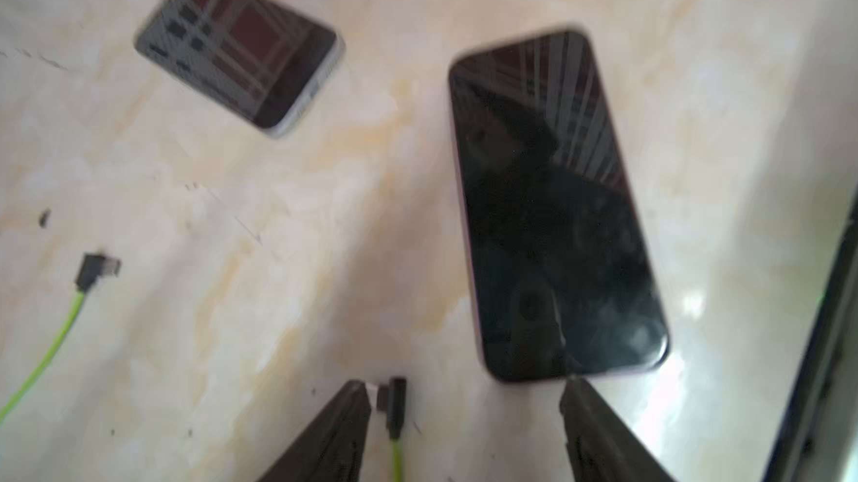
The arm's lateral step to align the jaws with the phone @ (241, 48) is one hundred forty-one millimetres left.
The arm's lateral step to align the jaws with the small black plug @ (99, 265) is two hundred eight millimetres left.
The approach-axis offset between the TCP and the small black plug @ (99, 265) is ninety-two millimetres.
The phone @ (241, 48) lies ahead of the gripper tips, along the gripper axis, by one hundred sixty-nine millimetres.
